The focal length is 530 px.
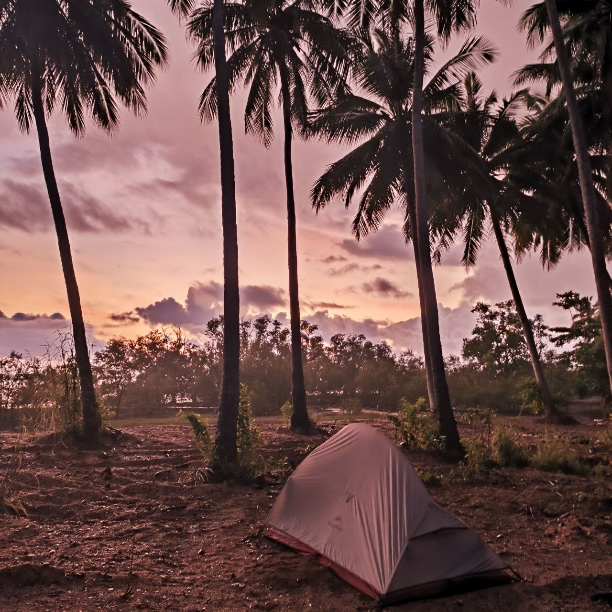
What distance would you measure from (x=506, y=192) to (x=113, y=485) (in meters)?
16.0

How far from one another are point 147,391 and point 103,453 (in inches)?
685

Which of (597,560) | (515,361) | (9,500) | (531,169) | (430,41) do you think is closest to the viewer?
(597,560)

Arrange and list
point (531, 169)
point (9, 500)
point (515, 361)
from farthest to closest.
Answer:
1. point (515, 361)
2. point (531, 169)
3. point (9, 500)

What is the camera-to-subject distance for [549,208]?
18.9 m

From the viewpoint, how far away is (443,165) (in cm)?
1733

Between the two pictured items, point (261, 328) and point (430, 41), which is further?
point (261, 328)

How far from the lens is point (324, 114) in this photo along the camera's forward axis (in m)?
16.6

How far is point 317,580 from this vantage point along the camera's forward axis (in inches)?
220

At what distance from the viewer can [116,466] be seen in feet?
33.2

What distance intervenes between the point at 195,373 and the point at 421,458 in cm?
2046

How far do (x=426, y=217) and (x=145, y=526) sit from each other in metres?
8.46

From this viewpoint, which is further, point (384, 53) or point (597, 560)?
point (384, 53)

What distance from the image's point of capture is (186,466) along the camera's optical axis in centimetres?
1027

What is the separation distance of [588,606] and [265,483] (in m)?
5.39

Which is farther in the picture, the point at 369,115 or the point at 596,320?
the point at 596,320

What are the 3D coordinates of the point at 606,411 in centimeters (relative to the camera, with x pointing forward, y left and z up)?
(1736, -984, -345)

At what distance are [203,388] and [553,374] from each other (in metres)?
18.4

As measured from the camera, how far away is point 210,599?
16.9ft

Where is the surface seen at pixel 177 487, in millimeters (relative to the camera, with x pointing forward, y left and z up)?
(8852, 2148, -3033)

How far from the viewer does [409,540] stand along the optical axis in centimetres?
532

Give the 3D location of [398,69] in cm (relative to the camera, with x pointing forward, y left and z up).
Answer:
(1567, -272, 698)

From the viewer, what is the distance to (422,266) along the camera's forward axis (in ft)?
39.0
